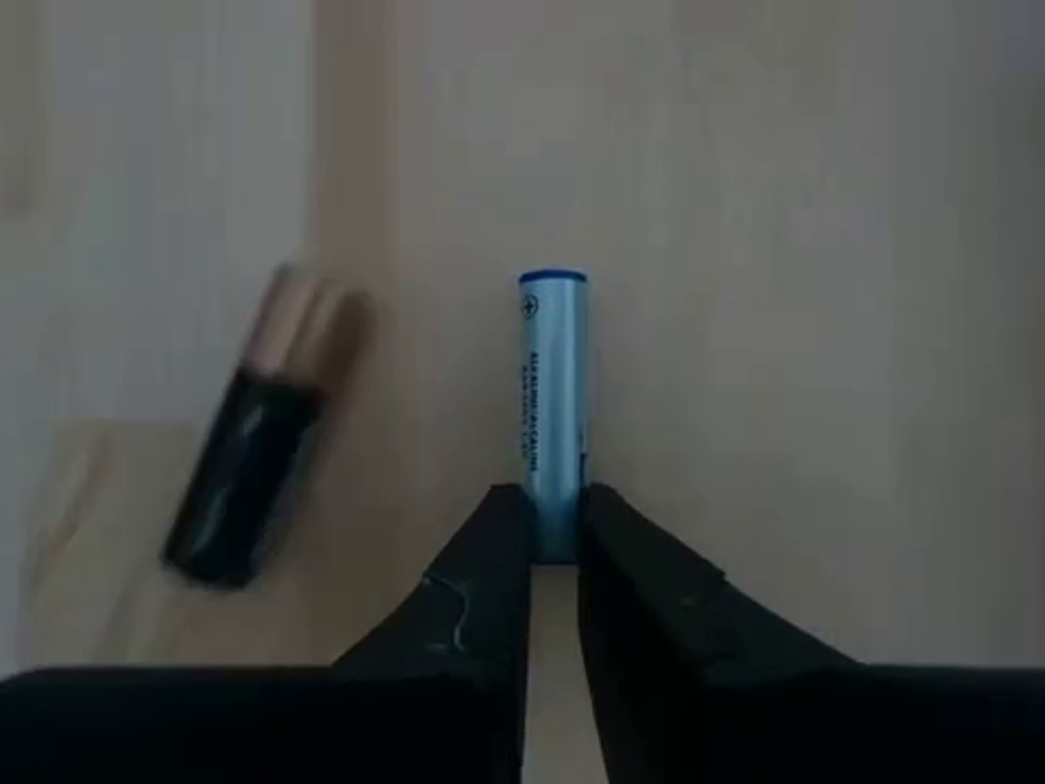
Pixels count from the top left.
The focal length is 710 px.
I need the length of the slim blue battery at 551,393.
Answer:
about 4.1 centimeters
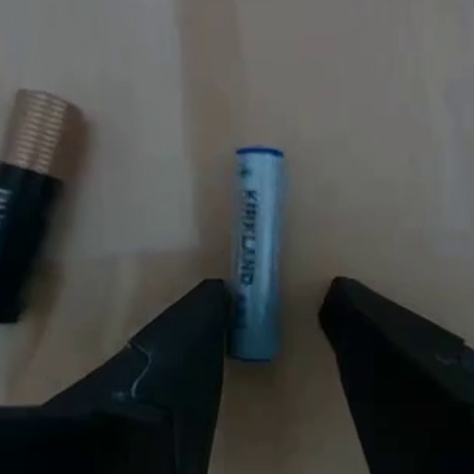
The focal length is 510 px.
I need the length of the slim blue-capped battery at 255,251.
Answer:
about 4.0 centimeters
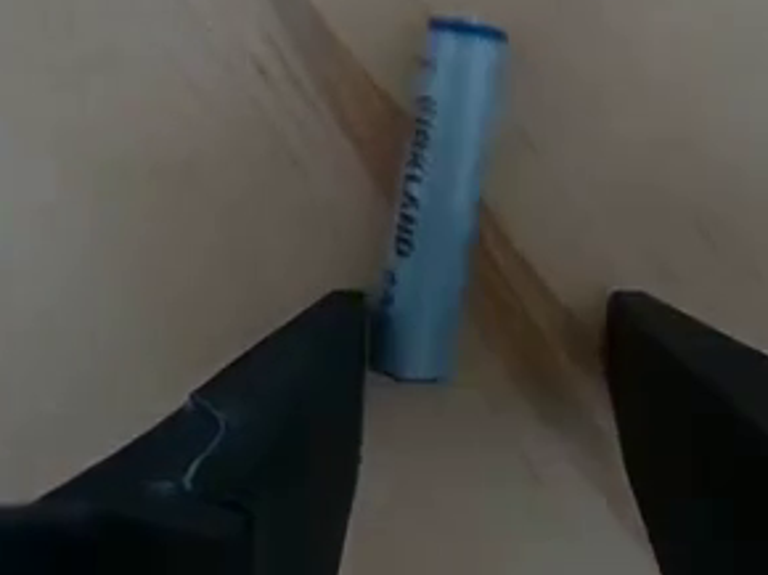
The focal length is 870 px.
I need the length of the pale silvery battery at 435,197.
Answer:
about 4.2 centimeters
